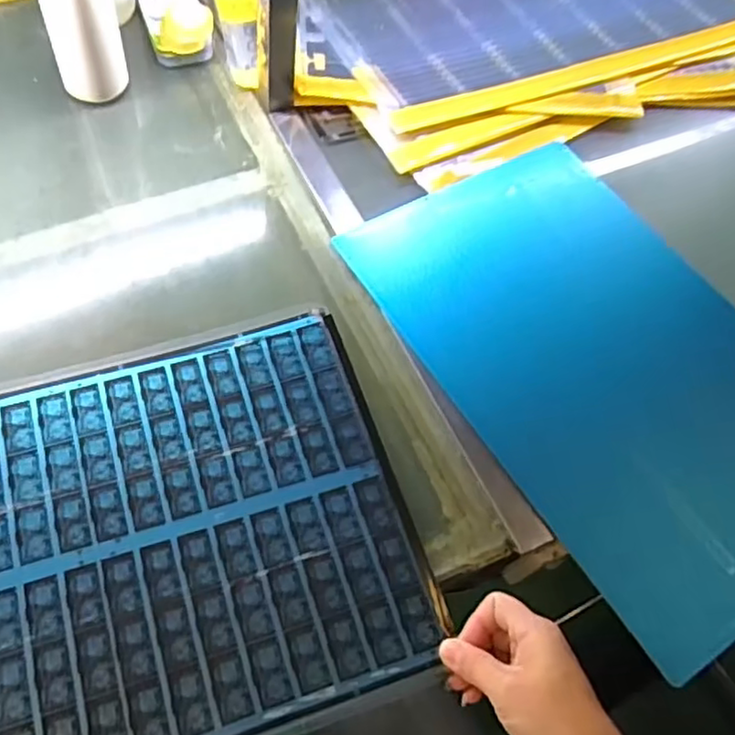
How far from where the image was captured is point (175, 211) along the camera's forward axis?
0.60 metres

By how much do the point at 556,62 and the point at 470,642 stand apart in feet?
2.03

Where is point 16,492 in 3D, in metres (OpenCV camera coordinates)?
(-0.256, 0.091, 0.453)

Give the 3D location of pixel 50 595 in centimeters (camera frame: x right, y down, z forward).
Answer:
(-21.8, 15.7, 42.7)

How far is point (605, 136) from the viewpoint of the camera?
0.74 m

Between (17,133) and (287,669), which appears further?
(17,133)

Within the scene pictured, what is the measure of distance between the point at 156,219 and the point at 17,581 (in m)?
0.33

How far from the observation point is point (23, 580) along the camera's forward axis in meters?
0.43

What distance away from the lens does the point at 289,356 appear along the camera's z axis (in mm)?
537

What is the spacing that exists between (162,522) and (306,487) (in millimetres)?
110

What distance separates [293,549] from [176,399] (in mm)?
151

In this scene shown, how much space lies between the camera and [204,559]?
45.5cm

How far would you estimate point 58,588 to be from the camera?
43.0 centimetres

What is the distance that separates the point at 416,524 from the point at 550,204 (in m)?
0.36

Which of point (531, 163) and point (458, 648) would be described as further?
point (531, 163)

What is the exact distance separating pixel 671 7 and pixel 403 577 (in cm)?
72.9

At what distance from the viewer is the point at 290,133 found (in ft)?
2.21

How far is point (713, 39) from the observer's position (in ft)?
2.60

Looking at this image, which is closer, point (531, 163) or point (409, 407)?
point (409, 407)

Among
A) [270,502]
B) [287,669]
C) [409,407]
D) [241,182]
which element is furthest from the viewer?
[241,182]

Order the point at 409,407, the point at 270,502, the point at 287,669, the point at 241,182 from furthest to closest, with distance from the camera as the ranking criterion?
the point at 241,182, the point at 409,407, the point at 270,502, the point at 287,669

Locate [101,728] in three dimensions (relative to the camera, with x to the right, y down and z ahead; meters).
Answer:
(-0.168, 0.229, 0.396)

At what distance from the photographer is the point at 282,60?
2.062ft
